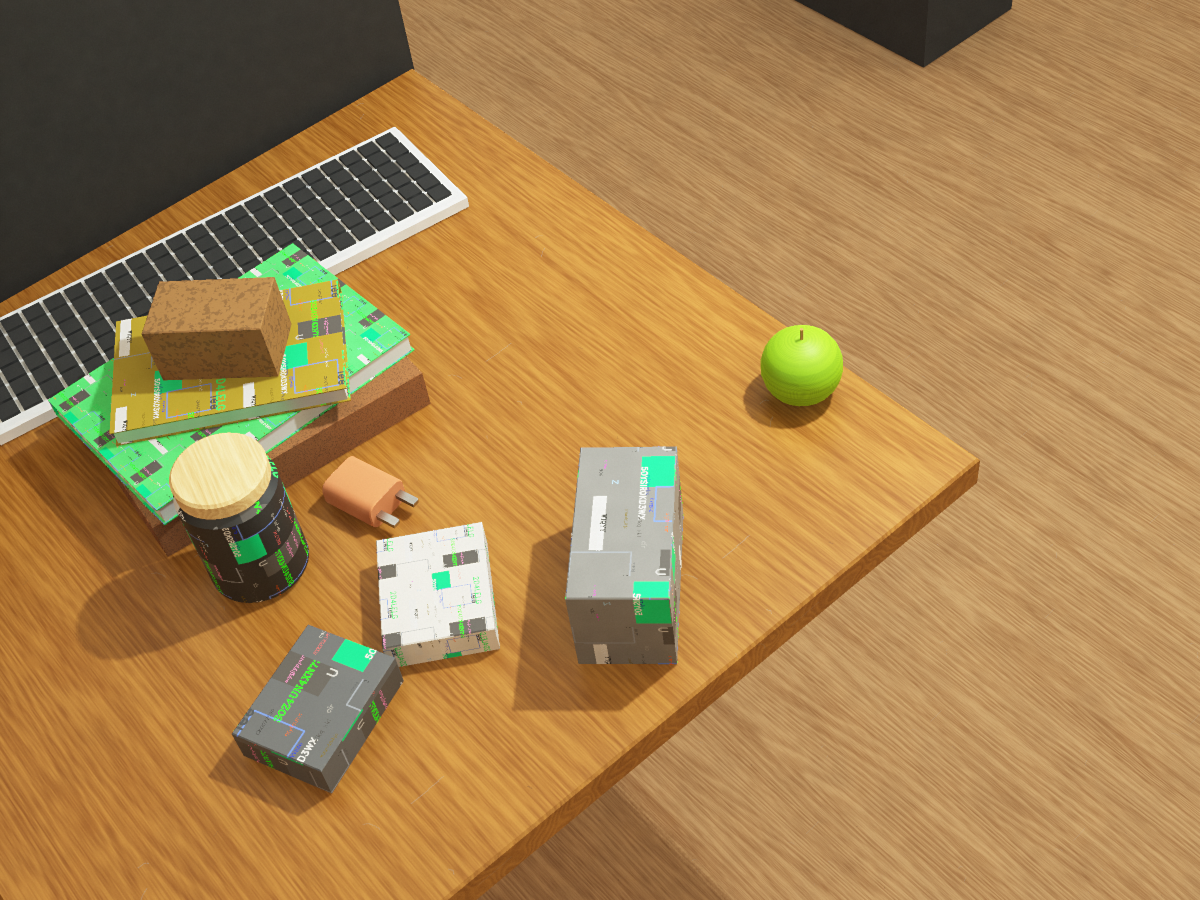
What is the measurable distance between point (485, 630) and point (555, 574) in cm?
7.8

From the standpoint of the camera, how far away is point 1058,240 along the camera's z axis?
6.879 feet

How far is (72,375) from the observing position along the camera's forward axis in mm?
1220

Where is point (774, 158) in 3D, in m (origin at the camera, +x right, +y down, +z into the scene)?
(0.260, -0.435, 2.270)

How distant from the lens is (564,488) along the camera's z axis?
1115 millimetres

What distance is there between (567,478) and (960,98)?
4.717ft

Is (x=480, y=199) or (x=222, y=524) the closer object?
(x=222, y=524)

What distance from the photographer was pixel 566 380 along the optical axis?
3.888ft

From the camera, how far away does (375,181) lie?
1340 mm

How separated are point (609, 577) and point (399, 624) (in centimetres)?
15.6

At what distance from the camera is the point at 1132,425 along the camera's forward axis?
1.874m

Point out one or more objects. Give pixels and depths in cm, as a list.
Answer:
- keyboard (227, 243): 130.6 cm

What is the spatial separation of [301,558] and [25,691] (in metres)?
0.207

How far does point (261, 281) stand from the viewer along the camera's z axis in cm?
111.6

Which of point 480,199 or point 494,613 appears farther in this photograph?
point 480,199

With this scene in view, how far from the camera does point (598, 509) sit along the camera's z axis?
100.1cm

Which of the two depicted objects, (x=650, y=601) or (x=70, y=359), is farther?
(x=70, y=359)

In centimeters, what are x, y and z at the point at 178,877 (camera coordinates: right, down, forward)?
(-26.2, 26.5, 94.5)
